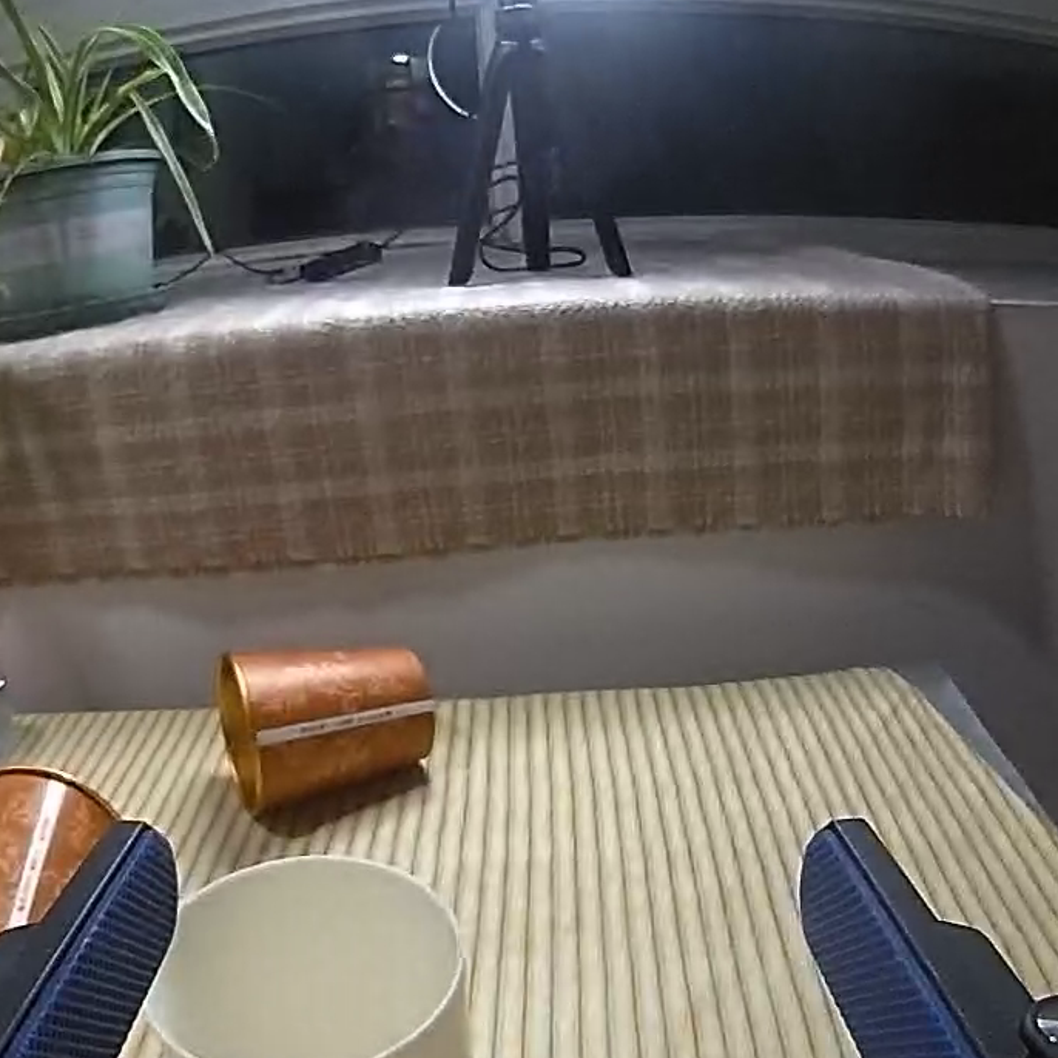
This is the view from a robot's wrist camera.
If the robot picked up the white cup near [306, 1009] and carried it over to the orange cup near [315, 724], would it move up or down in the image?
Up.
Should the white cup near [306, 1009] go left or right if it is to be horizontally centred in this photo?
Right.
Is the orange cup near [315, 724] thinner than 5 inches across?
Yes.
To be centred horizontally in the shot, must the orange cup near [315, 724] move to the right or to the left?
Right.
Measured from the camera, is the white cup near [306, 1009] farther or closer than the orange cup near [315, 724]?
Closer.
